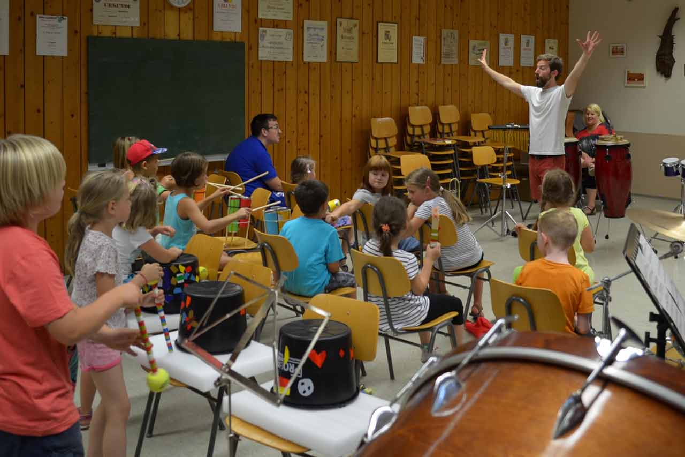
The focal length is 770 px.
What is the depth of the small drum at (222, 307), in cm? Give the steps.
Edges: (211, 280), (212, 354)
Actual size: about 27.5 cm
Size in the image = sqrt((212 - 211)^2 + (354 - 280)^2) = 74 px
Distance from the camera = focal length * actual size / size in the image = 770 * 27.5 / 74 = 286.1 cm
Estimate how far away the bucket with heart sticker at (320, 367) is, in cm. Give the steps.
Edges: (318, 318), (318, 409)
Actual size: about 28.3 cm
Size in the image = 409 - 318 = 91 px
Distance from the camera = focal length * actual size / size in the image = 770 * 28.3 / 91 = 239.5 cm
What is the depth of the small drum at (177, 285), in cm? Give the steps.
Edges: (179, 256), (179, 313)
Actual size: about 25.7 cm
Size in the image = 313 - 256 = 57 px
Distance from the camera = focal length * actual size / size in the image = 770 * 25.7 / 57 = 347.2 cm
